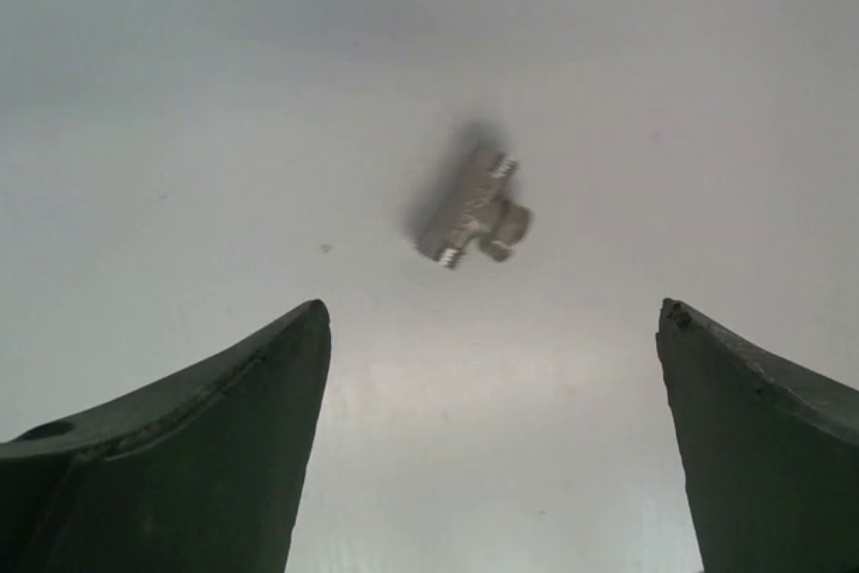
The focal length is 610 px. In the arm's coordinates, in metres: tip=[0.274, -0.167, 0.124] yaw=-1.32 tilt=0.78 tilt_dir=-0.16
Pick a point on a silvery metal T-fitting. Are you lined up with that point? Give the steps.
Silvery metal T-fitting: pixel (478, 214)
Going straight down, the gripper lands at: (397, 243)
Offset right in the image ≈ 0.028 m
Offset up in the image ≈ 0.013 m
Image right, in the arm's axes = (cos(yaw), sin(yaw)) = (cos(-1.32), sin(-1.32)) = (0.248, -0.969)
Image up, in the arm's axes = (-sin(yaw), cos(yaw)) = (0.969, 0.248)
Move = offset right × image right + offset up × image up = 0.028 × (0.248, -0.969) + 0.013 × (0.969, 0.248) = (0.020, -0.024) m
Goal = tip + move = (0.274, -0.167) + (0.020, -0.024) = (0.294, -0.191) m
Length of the move = √(0.020² + (-0.024)²) = 0.031 m
Lined up (within 0.02 m)? 0.031 ≥ 0.02, so no
